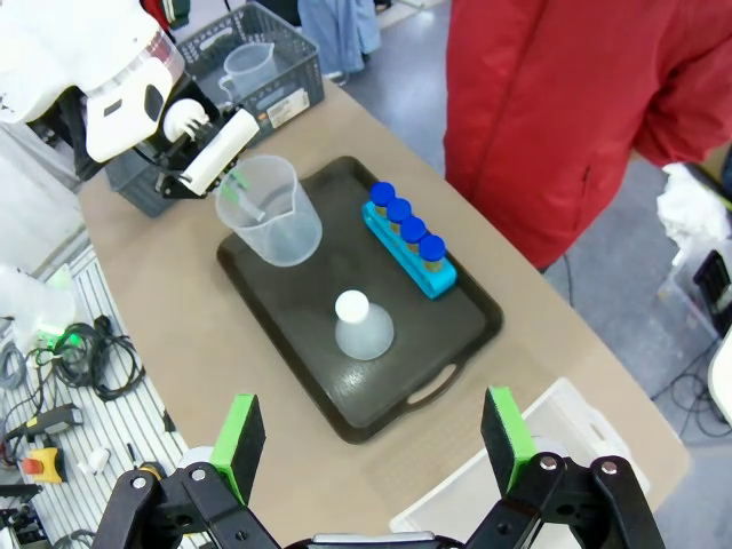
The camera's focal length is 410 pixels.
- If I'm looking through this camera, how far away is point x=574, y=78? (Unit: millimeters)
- 405mm
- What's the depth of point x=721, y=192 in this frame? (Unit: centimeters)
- 149.8cm
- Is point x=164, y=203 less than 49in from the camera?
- yes
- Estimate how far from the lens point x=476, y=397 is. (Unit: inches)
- 21.9in
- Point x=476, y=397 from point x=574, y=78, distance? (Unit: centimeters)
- 43.8cm
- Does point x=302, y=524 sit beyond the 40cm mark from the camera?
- yes
